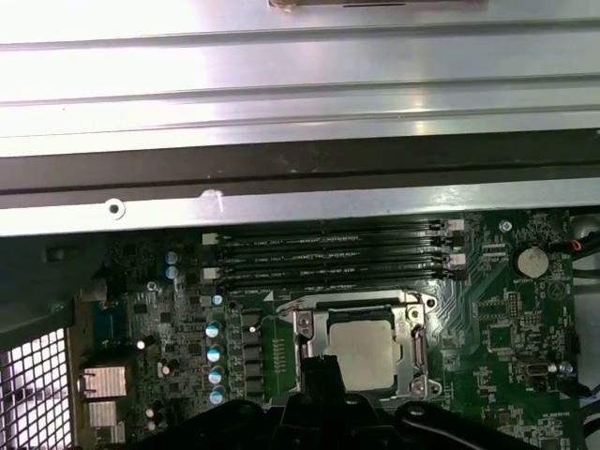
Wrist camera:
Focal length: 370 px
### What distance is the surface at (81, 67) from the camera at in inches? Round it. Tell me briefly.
About 10 in.

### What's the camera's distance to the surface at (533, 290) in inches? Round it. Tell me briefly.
Estimated at 9 in.

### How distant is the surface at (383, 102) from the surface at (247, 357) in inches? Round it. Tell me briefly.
approx 8 in

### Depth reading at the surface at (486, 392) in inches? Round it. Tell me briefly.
Close to 9 in.

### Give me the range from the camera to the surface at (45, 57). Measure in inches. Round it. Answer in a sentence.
It's about 10 in away.

